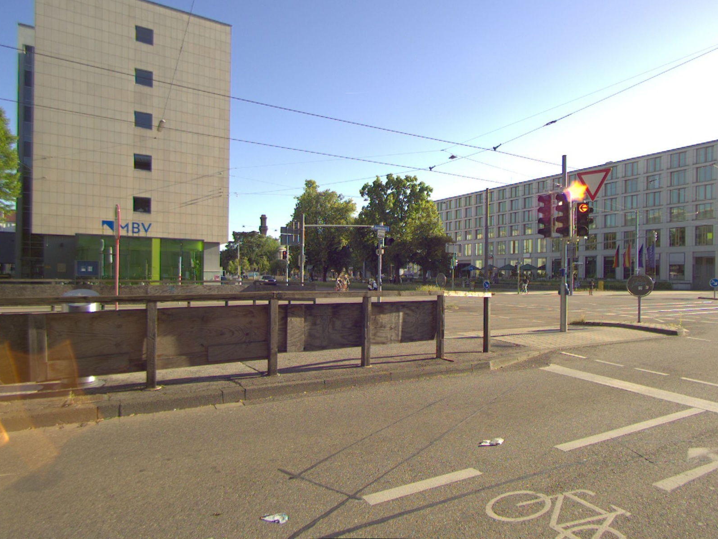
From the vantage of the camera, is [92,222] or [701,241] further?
[701,241]

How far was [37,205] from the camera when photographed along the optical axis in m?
32.6

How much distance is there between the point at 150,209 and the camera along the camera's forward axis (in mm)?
36255

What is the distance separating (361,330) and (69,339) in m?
3.59

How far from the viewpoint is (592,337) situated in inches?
389

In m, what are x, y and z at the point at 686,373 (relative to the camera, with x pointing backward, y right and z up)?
(-6.73, 5.04, -1.54)

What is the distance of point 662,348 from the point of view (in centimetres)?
880

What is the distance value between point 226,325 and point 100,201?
34.8m

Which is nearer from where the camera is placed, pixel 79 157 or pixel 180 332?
pixel 180 332

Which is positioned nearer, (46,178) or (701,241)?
(46,178)

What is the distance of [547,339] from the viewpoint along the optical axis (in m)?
9.62

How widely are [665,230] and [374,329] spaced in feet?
285

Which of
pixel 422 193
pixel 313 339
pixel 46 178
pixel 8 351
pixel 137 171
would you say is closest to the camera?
pixel 8 351

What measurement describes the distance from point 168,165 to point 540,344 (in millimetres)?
35554

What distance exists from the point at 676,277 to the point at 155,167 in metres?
79.9

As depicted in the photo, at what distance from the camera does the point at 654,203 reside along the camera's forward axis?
7692cm

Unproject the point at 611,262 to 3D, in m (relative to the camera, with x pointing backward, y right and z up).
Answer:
(-76.94, 44.27, 1.09)

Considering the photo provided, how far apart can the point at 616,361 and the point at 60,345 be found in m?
8.16

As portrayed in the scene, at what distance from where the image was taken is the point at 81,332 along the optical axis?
4761 millimetres

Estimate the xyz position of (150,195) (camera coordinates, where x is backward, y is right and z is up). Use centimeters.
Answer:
(-3627, -1702, 582)

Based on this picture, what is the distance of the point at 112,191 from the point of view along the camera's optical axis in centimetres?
3493

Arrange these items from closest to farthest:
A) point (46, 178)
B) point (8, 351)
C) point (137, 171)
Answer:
point (8, 351)
point (46, 178)
point (137, 171)

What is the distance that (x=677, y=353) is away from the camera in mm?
8443
